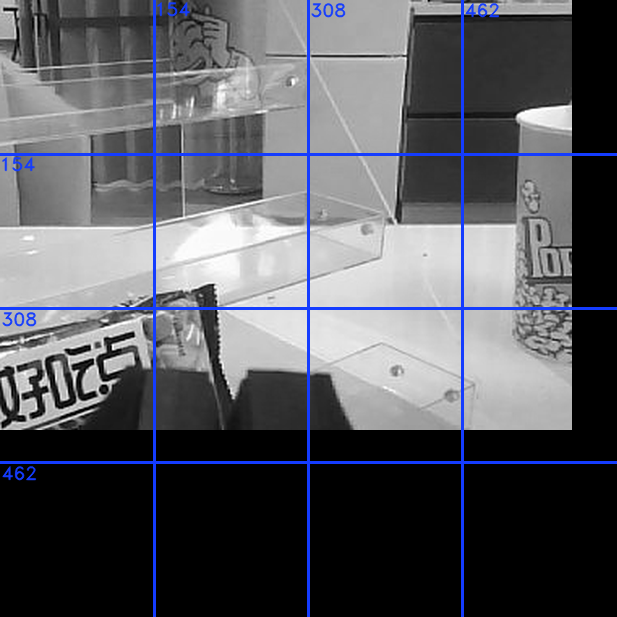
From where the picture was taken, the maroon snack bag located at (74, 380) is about 342 millimetres away.
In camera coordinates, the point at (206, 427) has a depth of 98 millimetres.
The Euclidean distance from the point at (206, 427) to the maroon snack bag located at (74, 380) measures 262 millimetres.
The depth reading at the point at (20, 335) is 340 millimetres.
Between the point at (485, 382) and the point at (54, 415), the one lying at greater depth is the point at (485, 382).
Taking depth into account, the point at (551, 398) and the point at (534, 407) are 21 millimetres apart.
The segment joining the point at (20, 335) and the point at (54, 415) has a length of 38 millimetres.
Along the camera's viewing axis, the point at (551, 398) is 563 millimetres out.
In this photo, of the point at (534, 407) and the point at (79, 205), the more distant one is the point at (79, 205).
